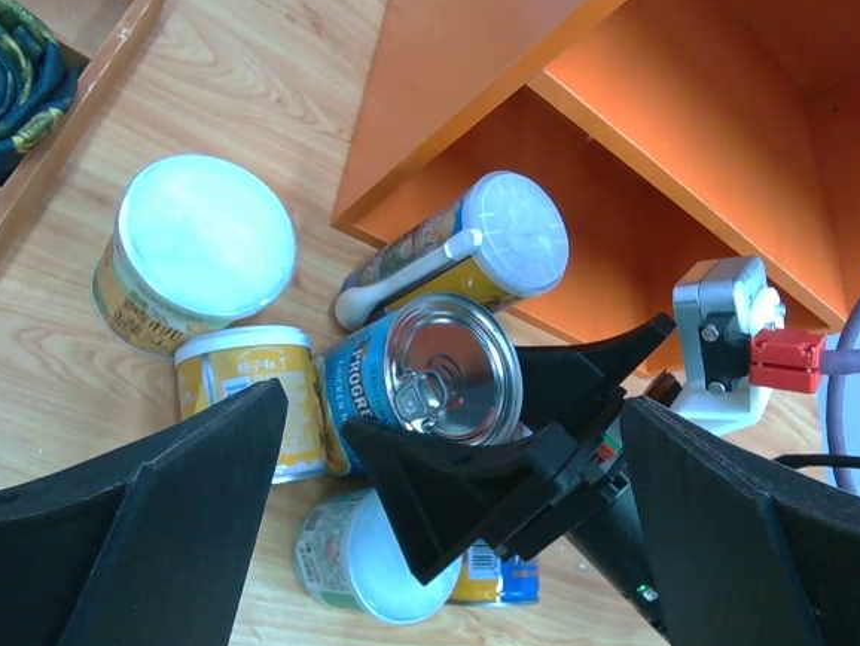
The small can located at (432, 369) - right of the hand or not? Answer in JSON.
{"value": false}
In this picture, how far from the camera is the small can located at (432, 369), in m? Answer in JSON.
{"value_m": 0.279}
